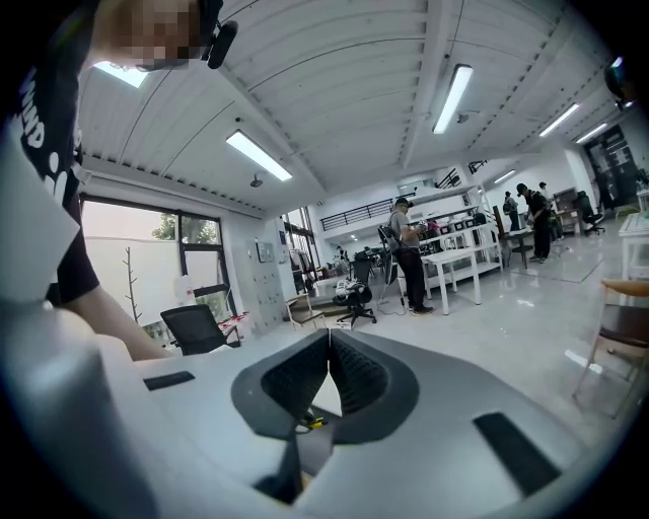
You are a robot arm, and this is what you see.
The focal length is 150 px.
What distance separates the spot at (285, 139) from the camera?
1.777 m
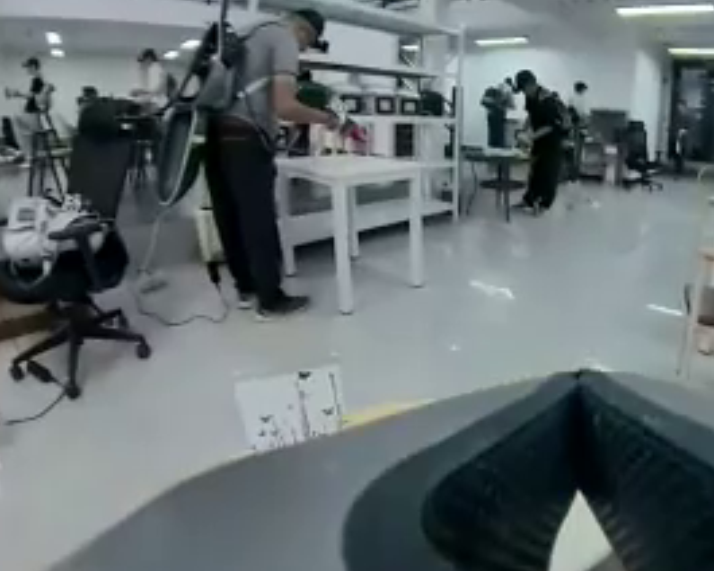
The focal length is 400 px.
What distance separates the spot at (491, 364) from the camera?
1.860 m
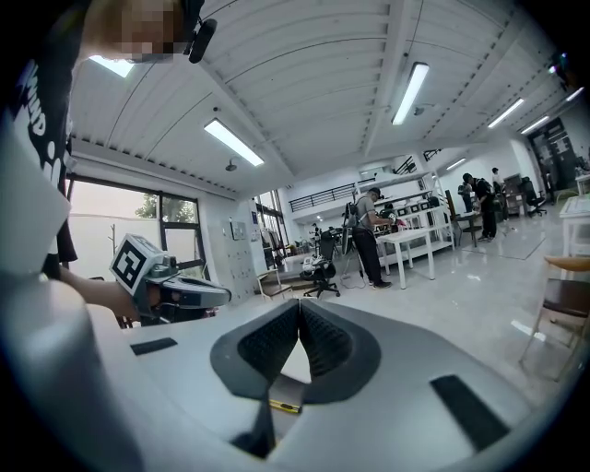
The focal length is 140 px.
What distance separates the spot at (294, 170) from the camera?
3.669 m
